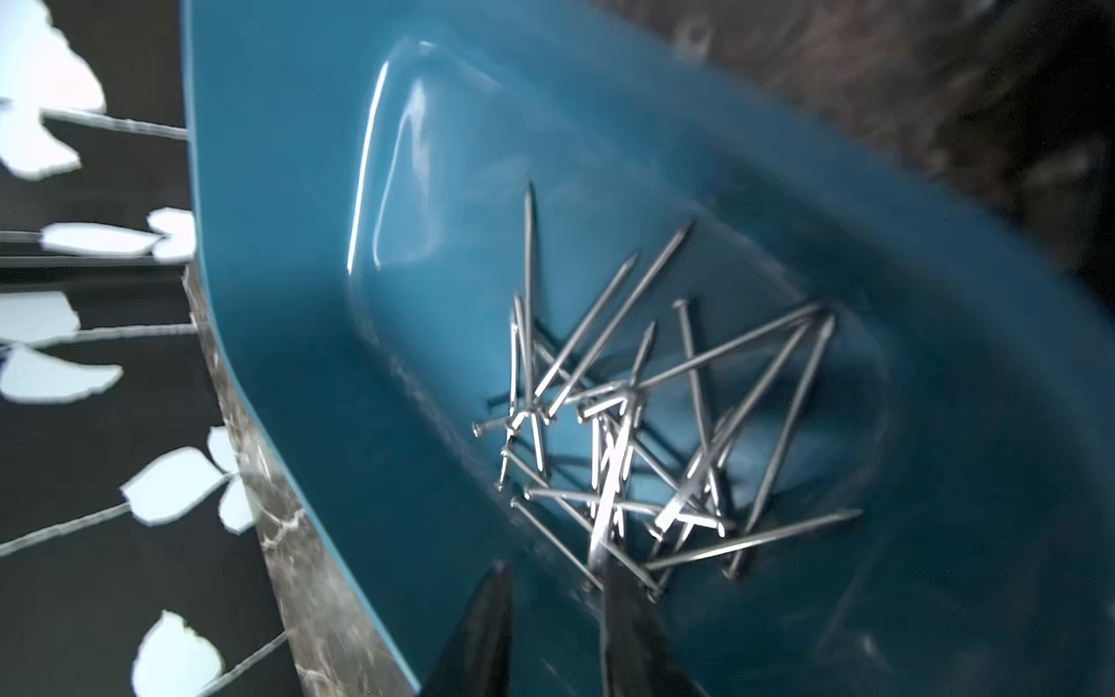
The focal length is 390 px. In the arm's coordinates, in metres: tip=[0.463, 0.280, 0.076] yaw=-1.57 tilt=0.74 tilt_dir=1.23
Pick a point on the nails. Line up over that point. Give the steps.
Nails: pixel (632, 422)
Where the gripper would land: (650, 491)
Offset right in the image: about -0.008 m
Offset up in the image: about 0.021 m
Image right, in the arm's axes = (cos(yaw), sin(yaw)) = (cos(-1.57), sin(-1.57)) = (0.001, -1.000)
Image up, in the arm's axes = (-sin(yaw), cos(yaw)) = (1.000, 0.001)
Move = offset right * image right + offset up * image up = -0.008 * (0.001, -1.000) + 0.021 * (1.000, 0.001) = (0.021, 0.008) m
New position = tip + move = (0.463, 0.280) + (0.021, 0.008) = (0.484, 0.288) m
Distance to move = sqrt(0.021^2 + 0.008^2) = 0.022 m
Lined up already (within 0.02 m)? 0.022 >= 0.02, so no
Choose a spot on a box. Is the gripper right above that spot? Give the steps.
Box: pixel (288, 254)
Where the gripper would land: (650, 491)
Offset right in the image: about -0.168 m
Offset up in the image: about 0.072 m
Image right, in the arm's axes = (cos(yaw), sin(yaw)) = (cos(-1.57), sin(-1.57)) = (0.001, -1.000)
Image up, in the arm's axes = (-sin(yaw), cos(yaw)) = (1.000, 0.001)
Move = offset right * image right + offset up * image up = -0.168 * (0.001, -1.000) + 0.072 * (1.000, 0.001) = (0.072, 0.168) m
New position = tip + move = (0.463, 0.280) + (0.072, 0.168) = (0.535, 0.448) m
Distance to move = sqrt(0.072^2 + 0.168^2) = 0.183 m
Lined up (within 0.02 m)? 0.183 >= 0.02, so no
